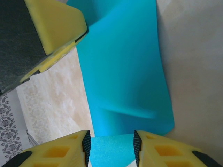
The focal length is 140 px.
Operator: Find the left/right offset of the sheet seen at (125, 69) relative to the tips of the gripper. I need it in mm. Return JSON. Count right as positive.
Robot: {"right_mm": 10}
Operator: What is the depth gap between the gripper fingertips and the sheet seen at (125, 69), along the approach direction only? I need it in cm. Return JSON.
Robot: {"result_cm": 3.0}
